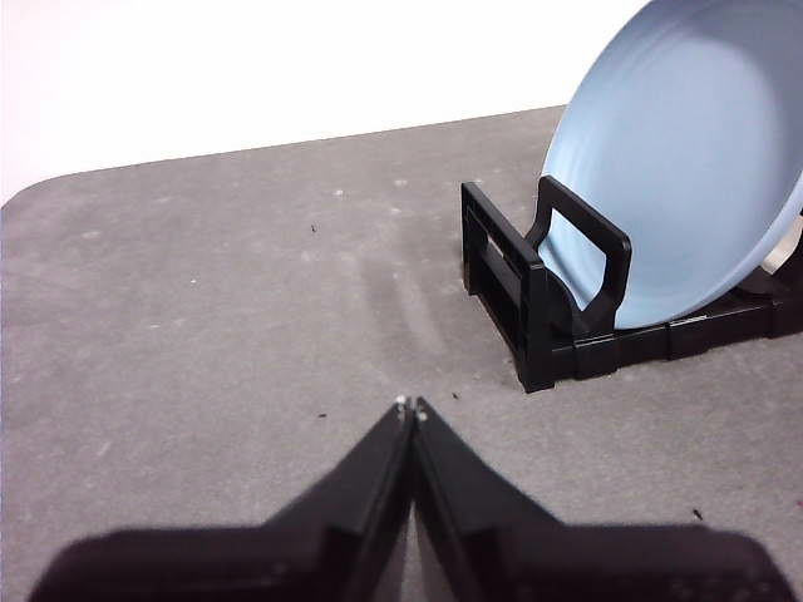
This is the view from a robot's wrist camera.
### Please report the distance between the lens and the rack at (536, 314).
284 mm.

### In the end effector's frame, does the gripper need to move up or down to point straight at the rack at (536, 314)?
Down.

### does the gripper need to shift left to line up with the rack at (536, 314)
No.

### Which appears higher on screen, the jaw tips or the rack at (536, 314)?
The rack at (536, 314).

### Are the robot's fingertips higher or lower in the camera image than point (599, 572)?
Higher.

